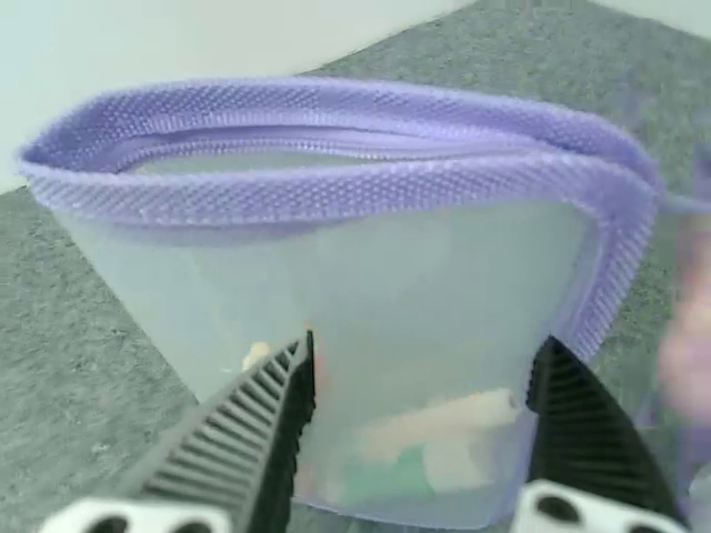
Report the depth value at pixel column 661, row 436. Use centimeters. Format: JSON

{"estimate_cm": 26.8}

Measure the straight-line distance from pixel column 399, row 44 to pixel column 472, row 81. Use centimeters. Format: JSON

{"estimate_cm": 12.1}

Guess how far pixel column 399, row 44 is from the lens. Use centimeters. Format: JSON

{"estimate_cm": 60.1}

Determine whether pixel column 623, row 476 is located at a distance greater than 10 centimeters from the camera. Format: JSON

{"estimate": false}

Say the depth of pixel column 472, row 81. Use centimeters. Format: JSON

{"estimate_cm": 53.2}

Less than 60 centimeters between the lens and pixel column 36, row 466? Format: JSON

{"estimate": true}

